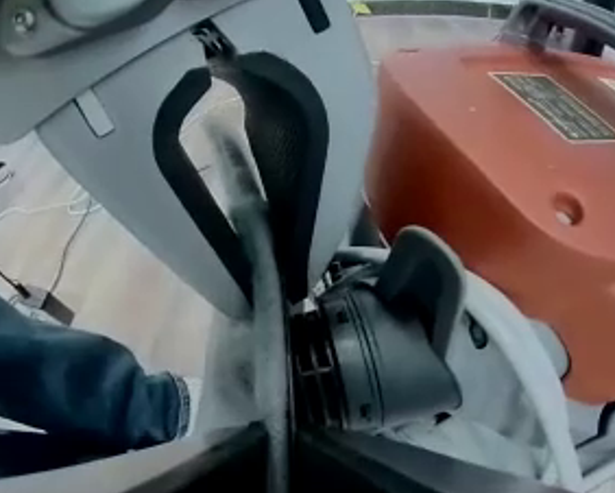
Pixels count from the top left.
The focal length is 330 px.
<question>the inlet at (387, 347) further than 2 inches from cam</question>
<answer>Yes</answer>
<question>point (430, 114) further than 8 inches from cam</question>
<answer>No</answer>
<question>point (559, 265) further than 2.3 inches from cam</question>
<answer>Yes</answer>
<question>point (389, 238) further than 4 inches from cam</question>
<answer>Yes</answer>
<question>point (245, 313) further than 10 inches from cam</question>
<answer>No</answer>
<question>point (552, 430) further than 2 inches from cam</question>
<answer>Yes</answer>
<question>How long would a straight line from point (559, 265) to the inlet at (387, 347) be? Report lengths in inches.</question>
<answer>2.4 inches</answer>
